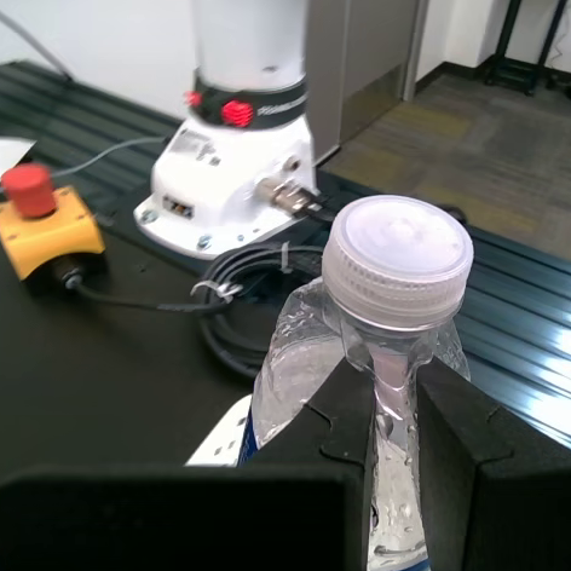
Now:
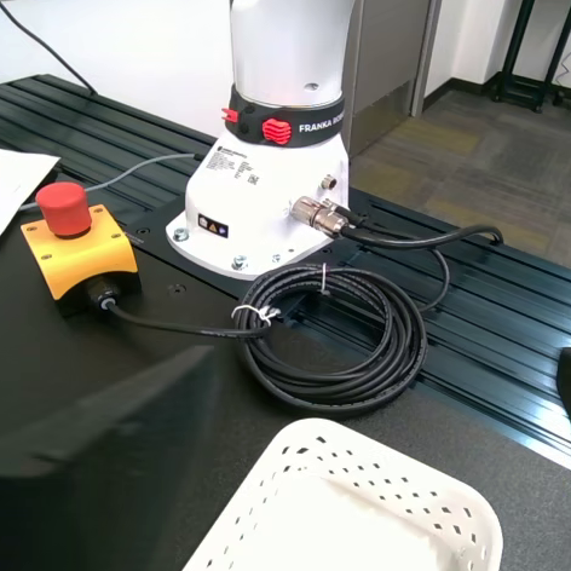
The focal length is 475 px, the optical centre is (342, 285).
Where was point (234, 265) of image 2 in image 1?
[198, 245]
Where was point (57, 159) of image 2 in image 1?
[31, 144]
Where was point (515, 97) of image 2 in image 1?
[508, 80]
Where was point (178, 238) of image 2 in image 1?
[145, 220]
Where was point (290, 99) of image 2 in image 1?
[249, 82]
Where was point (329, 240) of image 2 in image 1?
[293, 220]
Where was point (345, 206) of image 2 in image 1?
[310, 188]
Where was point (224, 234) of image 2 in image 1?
[188, 215]
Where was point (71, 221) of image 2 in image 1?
[36, 203]
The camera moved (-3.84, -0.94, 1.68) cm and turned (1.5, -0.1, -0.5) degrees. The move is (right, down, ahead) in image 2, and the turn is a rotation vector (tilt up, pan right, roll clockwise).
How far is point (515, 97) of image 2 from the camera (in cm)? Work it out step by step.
Same point in image 1: (508, 80)
Lens distortion: small
Corrected for the turn = (508, 80) rotated by (-1.5, 0.1, 0.5) degrees = (509, 96)
Shift in x = 509 - 515 = -6 px, too small to triangulate
Depth by eye: about 339.8 cm
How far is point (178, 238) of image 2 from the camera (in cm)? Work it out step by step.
Same point in image 1: (145, 220)
Lens distortion: small
Corrected for the turn = (145, 220) rotated by (-1.5, 0.1, 0.5) degrees = (147, 231)
Shift in x = 147 - 178 = -31 px
Pixels from centre = 147 - 342 = -195 px
Depth = (focal length * move right - pixels from centre * move ahead) / shift = (475 * (-3.84) - (-195) * 1.68) / (-31) = (-1824 - (-327.6)) / (-31) = -1496.4 / (-31) = 48.3 cm
